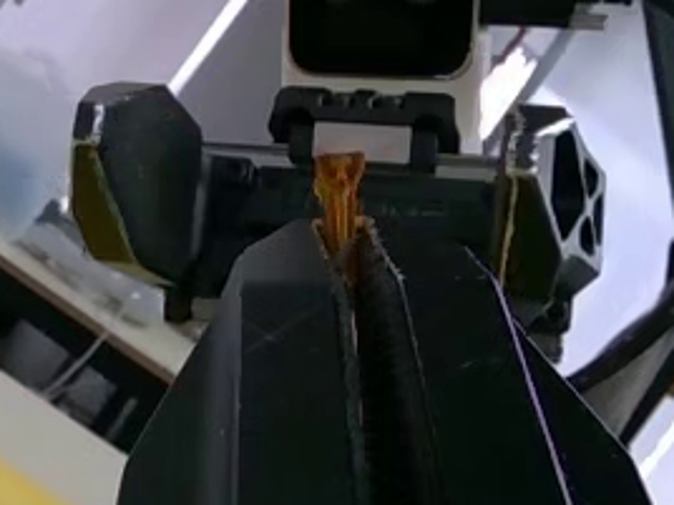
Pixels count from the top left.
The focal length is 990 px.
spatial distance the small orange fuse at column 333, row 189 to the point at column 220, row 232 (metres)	0.104
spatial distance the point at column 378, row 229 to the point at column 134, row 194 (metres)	0.102
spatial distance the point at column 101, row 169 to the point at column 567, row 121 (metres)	0.101
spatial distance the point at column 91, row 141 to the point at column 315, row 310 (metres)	0.107
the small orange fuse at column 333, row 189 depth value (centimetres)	10.4
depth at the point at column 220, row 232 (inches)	8.1
